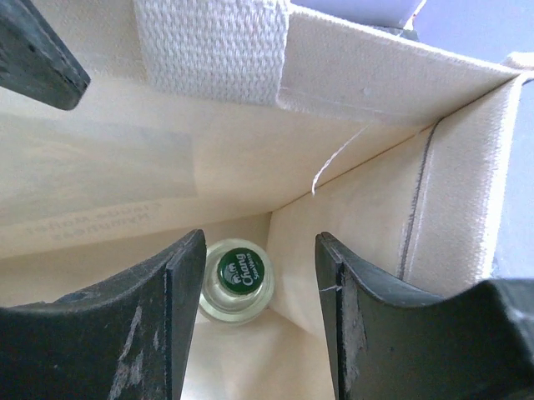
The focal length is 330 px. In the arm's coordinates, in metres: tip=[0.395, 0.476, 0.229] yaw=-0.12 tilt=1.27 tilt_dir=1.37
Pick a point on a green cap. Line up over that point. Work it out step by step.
Green cap: at (238, 279)
Going straight down, the gripper lands at: (249, 254)
Error right in the image ≈ -0.005 m
Error up in the image ≈ -0.015 m
Image right, in the arm's axes = (cos(yaw), sin(yaw)) = (cos(-0.12), sin(-0.12)) = (0.993, -0.120)
Image up, in the arm's axes = (-sin(yaw), cos(yaw)) = (0.120, 0.993)
Move = error right · image right + error up · image up = -0.005 · (0.993, -0.120) + (-0.015) · (0.120, 0.993) = (-0.007, -0.014) m
Target = tip + move = (0.395, 0.476) + (-0.007, -0.014) = (0.388, 0.462) m
Distance to move = √((-0.007)² + (-0.014)²) = 0.016 m
Lined up already (within 0.02 m)? 0.016 < 0.02, so yes
